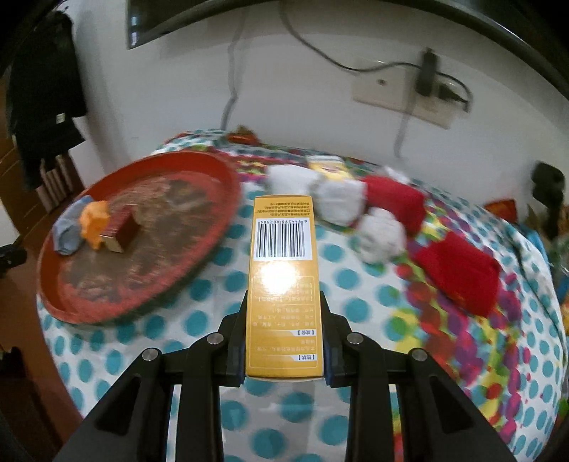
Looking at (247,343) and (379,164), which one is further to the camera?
(379,164)

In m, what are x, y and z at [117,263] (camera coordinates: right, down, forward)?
(-0.199, 0.027, 0.206)

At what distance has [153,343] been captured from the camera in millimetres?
148

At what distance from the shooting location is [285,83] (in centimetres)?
32.8

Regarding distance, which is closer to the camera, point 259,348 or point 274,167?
point 259,348

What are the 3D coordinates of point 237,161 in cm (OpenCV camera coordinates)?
(-8.4, -14.2, 37.0)

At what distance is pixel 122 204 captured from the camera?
0.290 metres

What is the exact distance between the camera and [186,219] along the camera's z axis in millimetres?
258

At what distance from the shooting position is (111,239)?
19.8cm

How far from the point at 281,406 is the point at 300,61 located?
0.463 meters

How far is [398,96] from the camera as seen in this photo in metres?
0.259

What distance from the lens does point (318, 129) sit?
37.0 centimetres

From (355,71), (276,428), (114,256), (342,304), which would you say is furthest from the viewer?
(355,71)

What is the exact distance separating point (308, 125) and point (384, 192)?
0.742 feet

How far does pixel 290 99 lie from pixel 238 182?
23.1cm

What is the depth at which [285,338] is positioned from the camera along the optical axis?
77 mm

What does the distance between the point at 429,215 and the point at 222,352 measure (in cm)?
31.7

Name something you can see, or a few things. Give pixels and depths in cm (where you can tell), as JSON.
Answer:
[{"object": "tall yellow box", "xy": [283, 270], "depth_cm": 9.1}, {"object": "blue cloth", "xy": [68, 231]}, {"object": "round red tray", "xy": [199, 256], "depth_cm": 16.7}, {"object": "small dark red box", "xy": [123, 231], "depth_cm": 21.4}, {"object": "orange toy pig", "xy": [93, 224]}, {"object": "charger", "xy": [427, 85], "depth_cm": 19.7}]
